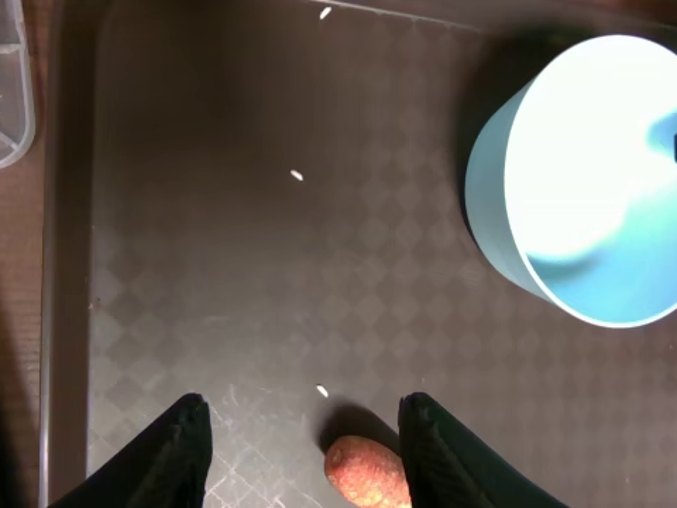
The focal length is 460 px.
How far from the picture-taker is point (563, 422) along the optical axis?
0.836ft

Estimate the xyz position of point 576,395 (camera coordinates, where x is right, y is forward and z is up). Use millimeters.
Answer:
(127, 257, -76)

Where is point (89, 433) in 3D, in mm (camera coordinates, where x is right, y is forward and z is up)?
(-101, 177, -73)

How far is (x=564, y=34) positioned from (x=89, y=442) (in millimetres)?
299

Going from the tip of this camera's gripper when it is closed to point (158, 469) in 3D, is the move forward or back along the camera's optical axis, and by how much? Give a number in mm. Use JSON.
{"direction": "back", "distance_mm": 32}

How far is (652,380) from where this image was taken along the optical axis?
0.901ft

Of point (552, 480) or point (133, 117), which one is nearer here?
point (133, 117)

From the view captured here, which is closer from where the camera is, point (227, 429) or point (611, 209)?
point (227, 429)

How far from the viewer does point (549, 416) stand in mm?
252

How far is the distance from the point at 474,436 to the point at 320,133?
158 mm

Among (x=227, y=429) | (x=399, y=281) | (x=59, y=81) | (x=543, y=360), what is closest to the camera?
(x=59, y=81)

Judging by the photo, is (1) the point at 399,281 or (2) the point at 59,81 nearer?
(2) the point at 59,81

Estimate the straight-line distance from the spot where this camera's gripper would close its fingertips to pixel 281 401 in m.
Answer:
0.11

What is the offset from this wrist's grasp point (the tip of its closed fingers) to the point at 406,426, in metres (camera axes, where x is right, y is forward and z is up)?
(0.022, -0.002, -0.001)

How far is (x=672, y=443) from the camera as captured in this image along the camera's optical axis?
281mm

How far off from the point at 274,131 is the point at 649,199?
7.61 inches

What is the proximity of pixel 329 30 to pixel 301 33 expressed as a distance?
13 mm

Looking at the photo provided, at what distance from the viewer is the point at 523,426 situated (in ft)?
0.81

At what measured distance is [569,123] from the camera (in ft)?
0.79

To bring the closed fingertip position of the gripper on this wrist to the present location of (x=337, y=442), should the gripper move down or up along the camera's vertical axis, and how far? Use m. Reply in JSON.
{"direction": "down", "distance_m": 0.051}

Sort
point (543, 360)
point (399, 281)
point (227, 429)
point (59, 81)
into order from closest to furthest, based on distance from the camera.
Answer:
1. point (59, 81)
2. point (227, 429)
3. point (399, 281)
4. point (543, 360)

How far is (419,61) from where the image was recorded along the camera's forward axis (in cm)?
22.1

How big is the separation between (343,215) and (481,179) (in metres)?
0.06

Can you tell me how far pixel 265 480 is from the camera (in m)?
0.20

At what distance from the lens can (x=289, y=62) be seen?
0.20 meters

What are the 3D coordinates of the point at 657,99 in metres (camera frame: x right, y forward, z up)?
(0.147, 0.223, 0.072)

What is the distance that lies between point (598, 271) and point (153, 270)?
0.22 metres
